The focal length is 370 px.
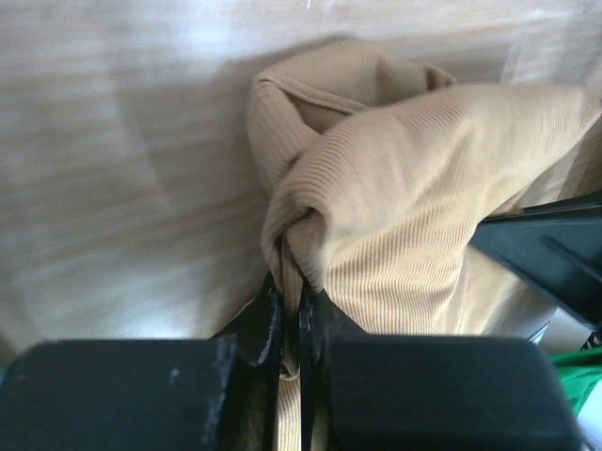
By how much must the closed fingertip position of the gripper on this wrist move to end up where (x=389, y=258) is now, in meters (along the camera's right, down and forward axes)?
(0.042, -0.004, 0.015)

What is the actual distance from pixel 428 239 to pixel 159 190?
0.119 meters

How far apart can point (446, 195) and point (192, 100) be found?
0.107 metres

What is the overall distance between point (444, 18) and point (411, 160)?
0.201 feet

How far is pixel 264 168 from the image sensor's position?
0.116 meters

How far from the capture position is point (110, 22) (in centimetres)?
8.2

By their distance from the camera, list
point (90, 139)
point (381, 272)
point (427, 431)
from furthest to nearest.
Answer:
point (381, 272) → point (90, 139) → point (427, 431)

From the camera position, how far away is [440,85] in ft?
0.470

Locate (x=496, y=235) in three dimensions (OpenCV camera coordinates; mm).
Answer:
(102, 4, 193)

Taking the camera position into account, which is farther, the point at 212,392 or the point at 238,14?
the point at 238,14

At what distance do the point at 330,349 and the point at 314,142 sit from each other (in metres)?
0.088

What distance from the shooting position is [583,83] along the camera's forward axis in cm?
23.2

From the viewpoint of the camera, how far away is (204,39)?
9.6 cm

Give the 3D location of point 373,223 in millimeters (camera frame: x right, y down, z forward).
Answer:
(24, -1, 124)

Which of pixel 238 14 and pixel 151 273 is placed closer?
pixel 238 14

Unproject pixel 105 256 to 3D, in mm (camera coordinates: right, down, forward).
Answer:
(-58, 8, 109)

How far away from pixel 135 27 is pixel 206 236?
2.55 inches

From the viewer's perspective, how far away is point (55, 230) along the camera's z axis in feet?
0.320

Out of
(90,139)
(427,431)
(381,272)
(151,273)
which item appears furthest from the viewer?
(381,272)

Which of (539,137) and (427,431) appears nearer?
(427,431)

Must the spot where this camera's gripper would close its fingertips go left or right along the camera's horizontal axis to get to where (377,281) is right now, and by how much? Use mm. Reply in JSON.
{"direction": "right", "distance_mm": 38}

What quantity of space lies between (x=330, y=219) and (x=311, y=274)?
0.018m

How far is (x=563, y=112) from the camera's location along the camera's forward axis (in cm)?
16.7

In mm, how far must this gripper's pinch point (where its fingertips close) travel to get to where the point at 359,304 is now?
40

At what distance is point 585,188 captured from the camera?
1.105 feet

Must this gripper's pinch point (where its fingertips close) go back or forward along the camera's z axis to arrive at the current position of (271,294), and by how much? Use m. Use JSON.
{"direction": "back", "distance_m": 0.041}

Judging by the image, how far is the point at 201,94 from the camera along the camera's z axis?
10.2 cm
